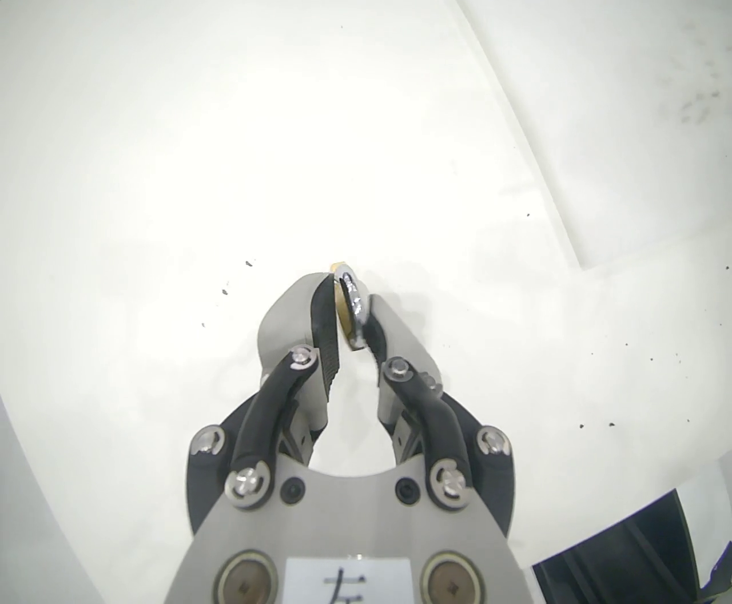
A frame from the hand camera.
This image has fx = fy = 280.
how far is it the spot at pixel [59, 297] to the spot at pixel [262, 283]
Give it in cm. About 15.4 cm apart.
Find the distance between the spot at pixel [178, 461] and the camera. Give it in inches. Somewhere near 7.1 in.
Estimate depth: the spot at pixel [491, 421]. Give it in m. About 0.169 m.
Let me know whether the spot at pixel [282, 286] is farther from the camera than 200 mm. no
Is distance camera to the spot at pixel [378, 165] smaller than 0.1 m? no
